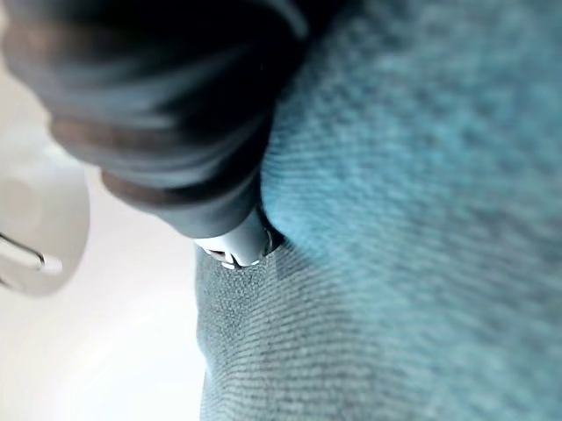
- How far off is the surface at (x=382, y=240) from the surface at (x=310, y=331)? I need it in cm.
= 4.0
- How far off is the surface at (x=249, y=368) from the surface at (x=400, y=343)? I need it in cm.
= 6.3
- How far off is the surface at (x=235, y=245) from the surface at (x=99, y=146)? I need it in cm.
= 5.0
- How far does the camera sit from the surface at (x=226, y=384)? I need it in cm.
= 11.4
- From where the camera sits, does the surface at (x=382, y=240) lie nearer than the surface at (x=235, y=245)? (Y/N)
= Y
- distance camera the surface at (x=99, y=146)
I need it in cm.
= 7.5
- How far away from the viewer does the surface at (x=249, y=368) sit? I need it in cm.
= 10.8
